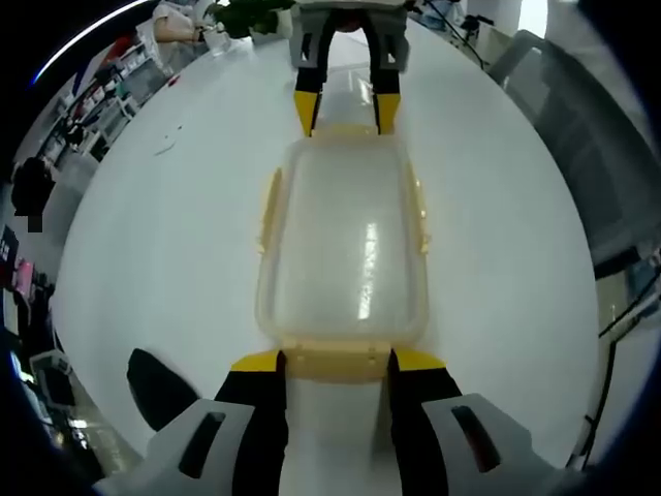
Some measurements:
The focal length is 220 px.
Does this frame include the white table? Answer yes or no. Yes
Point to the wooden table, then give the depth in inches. Not in the image
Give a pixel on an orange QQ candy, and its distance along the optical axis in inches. Not visible
